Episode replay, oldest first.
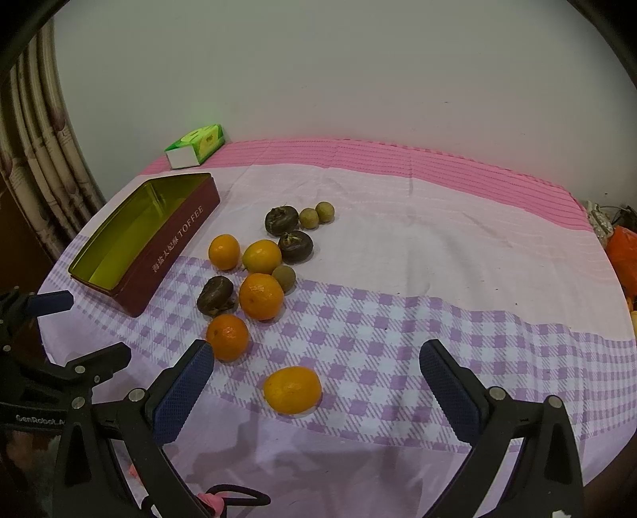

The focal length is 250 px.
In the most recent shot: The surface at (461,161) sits 41.3 cm from the camera.
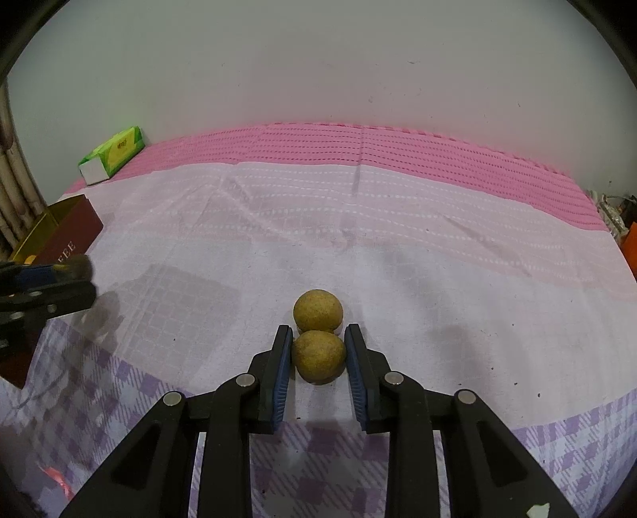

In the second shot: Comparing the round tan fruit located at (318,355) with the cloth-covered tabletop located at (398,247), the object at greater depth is the cloth-covered tabletop.
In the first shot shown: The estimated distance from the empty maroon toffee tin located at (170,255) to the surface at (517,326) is 40.7 cm.
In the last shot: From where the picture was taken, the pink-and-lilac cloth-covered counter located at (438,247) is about 16.6 cm away.
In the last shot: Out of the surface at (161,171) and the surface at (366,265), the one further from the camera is the surface at (161,171).
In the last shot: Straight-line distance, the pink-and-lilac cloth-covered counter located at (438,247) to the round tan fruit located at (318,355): 12.2 cm.
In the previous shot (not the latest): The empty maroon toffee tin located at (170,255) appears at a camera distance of 27.4 cm.
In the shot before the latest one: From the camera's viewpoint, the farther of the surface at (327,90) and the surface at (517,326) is the surface at (327,90).
